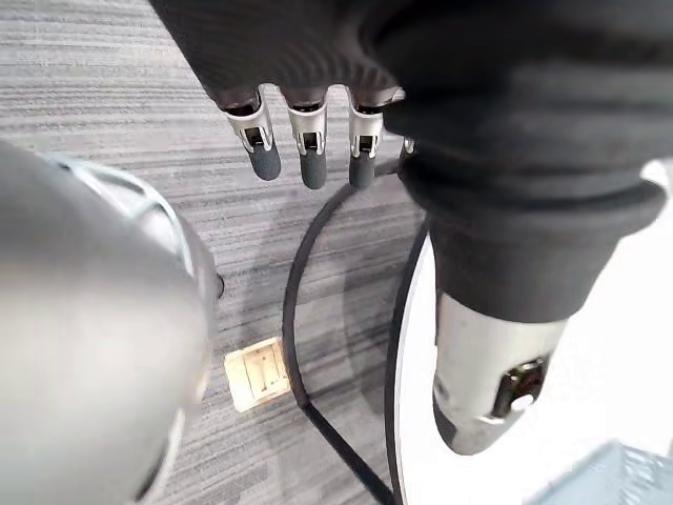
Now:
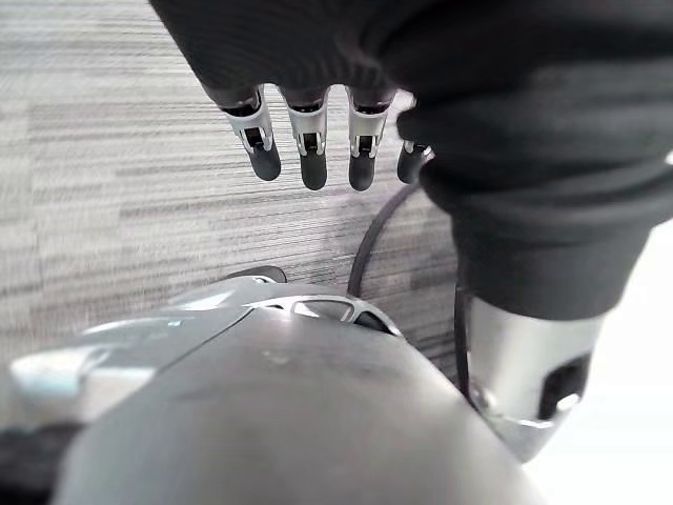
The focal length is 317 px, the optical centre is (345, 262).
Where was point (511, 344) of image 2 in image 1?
on the gripper
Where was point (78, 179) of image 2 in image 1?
out of view
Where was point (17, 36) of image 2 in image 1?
out of view
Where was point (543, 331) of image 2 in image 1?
on the gripper
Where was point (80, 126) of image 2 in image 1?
out of view
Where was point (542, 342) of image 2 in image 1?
on the gripper
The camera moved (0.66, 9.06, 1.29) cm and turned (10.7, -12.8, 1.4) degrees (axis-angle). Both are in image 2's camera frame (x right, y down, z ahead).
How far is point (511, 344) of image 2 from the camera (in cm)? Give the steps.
In image 1: it moves with the camera, so can't triangulate
Depth by eye ≈ 7.7 cm
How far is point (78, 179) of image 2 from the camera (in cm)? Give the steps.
In image 1: out of view, so can't triangulate
Depth by eye ≈ 50.8 cm
